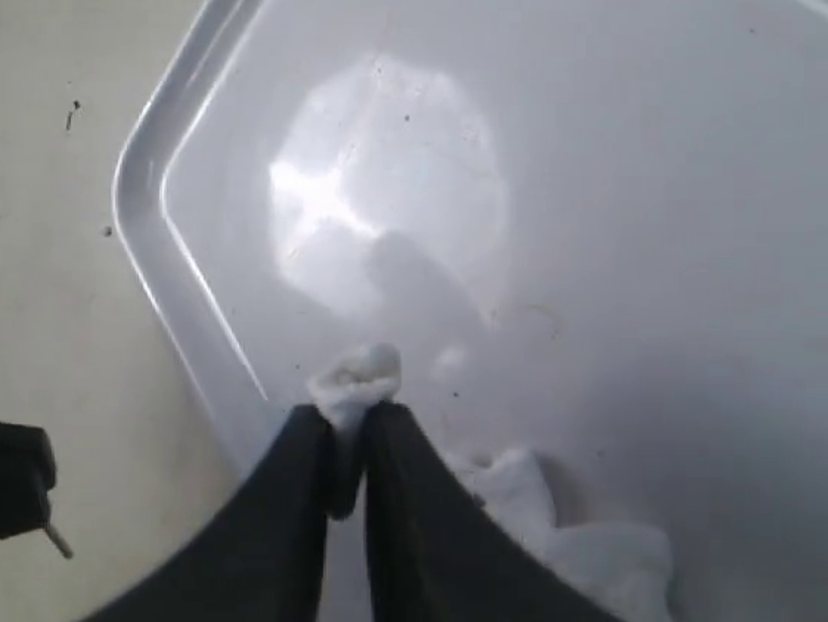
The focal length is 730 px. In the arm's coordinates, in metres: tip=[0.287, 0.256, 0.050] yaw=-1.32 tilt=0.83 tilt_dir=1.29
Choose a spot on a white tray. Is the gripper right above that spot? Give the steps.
White tray: pixel (592, 161)
Spot straight below the gripper: (528, 414)
Gap right in the image ≈ 0.013 m
Gap up in the image ≈ 0.056 m
Image right, in the arm's axes = (cos(yaw), sin(yaw)) = (cos(-1.32), sin(-1.32)) = (0.248, -0.969)
Image up, in the arm's axes = (-sin(yaw), cos(yaw)) = (0.969, 0.248)
Move = gap right × image right + gap up × image up = 0.013 × (0.248, -0.969) + 0.056 × (0.969, 0.248) = (0.057, 0.001) m
Target = tip + move = (0.287, 0.256) + (0.057, 0.001) = (0.344, 0.257) m
Length of the move = √(0.057² + 0.001²) = 0.057 m
Lined up (within 0.02 m)? 0.057 ≥ 0.02, so no
